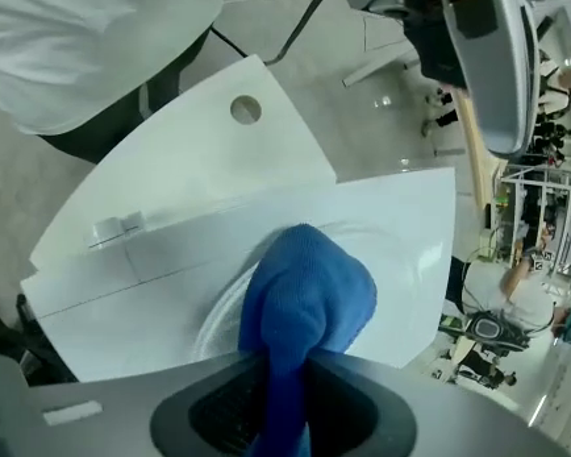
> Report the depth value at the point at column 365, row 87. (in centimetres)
around 129.8 centimetres
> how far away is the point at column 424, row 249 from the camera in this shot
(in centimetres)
around 21.1 centimetres
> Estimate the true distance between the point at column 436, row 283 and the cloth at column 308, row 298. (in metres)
around 0.258 metres
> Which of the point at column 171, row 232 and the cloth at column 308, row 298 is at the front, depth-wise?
the cloth at column 308, row 298
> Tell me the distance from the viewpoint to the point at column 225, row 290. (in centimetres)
around 13.3 centimetres
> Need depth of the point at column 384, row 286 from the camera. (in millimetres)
around 193 millimetres
